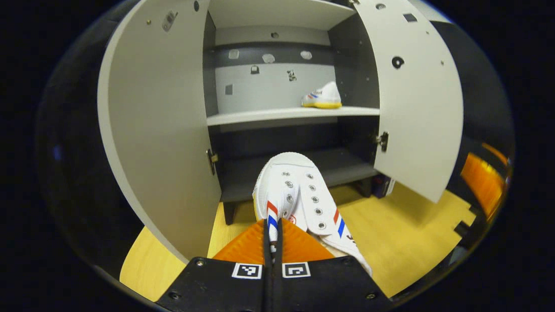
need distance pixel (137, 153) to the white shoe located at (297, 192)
0.170 meters.
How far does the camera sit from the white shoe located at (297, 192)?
0.175 meters.
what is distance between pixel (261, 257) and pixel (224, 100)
0.614 meters.
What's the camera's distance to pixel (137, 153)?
0.103 meters.
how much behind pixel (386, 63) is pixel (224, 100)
0.276 meters.
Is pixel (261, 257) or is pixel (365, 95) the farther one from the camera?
Pixel (365, 95).
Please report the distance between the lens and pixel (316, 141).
0.687 meters.
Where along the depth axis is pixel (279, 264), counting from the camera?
0.069 meters.
